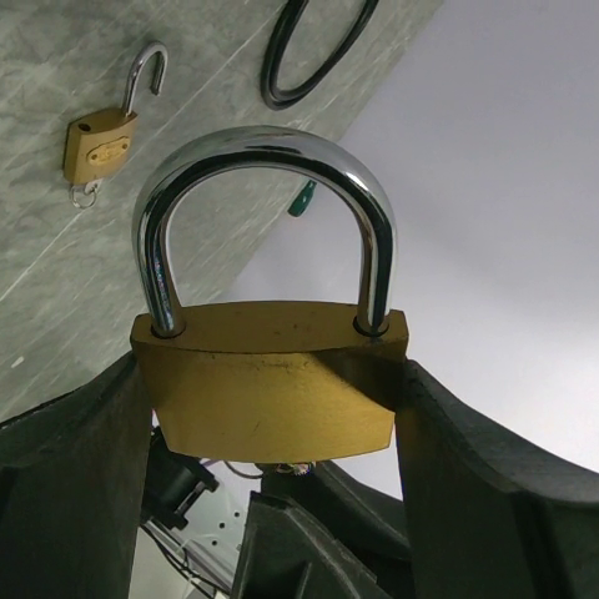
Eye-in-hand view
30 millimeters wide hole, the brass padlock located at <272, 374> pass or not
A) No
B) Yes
A) No
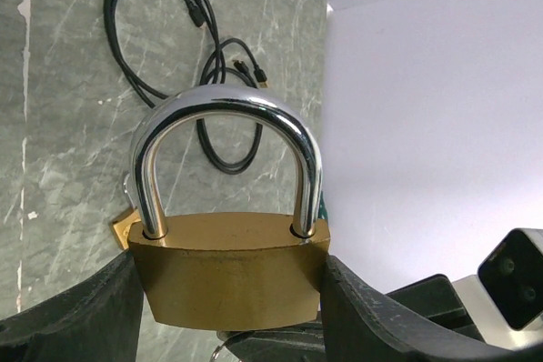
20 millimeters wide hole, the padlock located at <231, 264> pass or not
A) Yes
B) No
B) No
